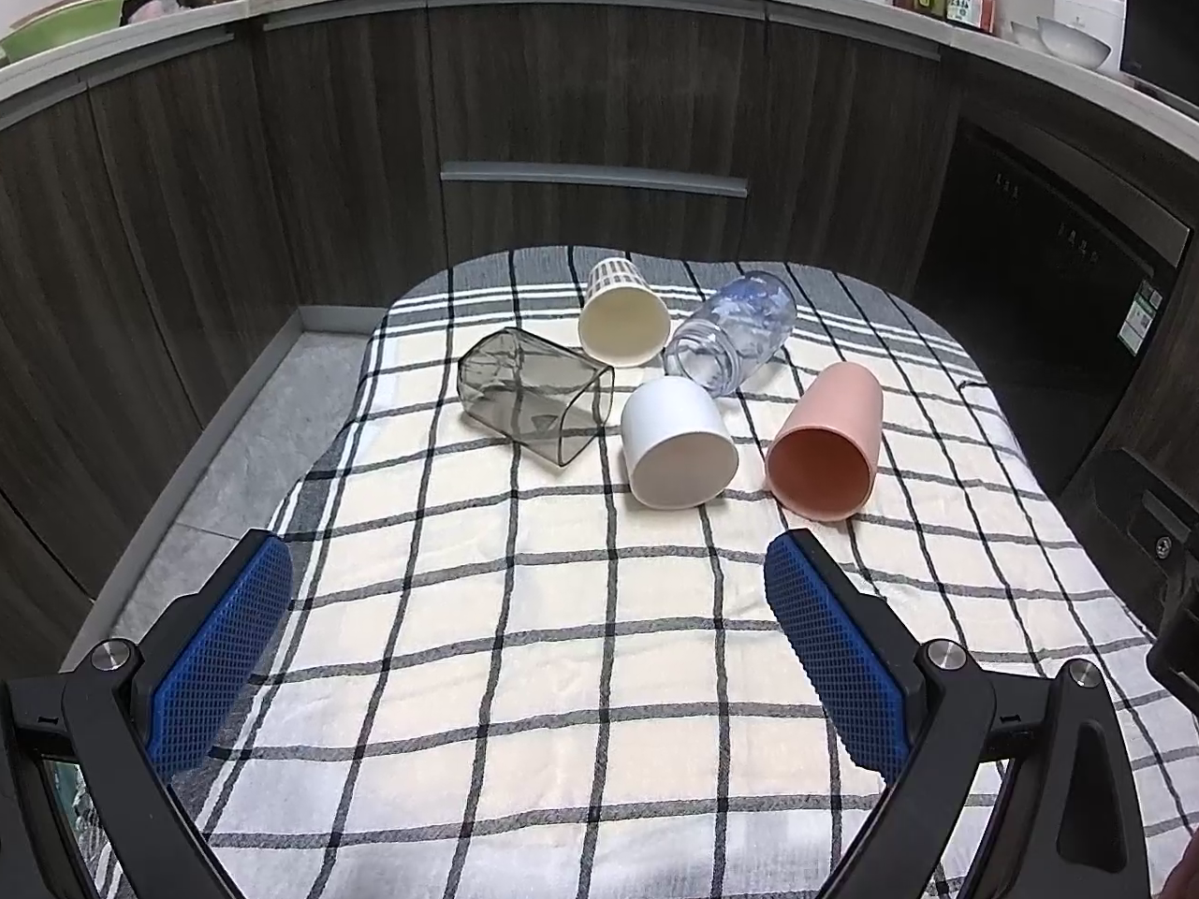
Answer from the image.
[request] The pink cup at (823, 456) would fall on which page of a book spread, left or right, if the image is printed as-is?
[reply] right
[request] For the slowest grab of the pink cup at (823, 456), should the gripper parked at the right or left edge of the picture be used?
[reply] left
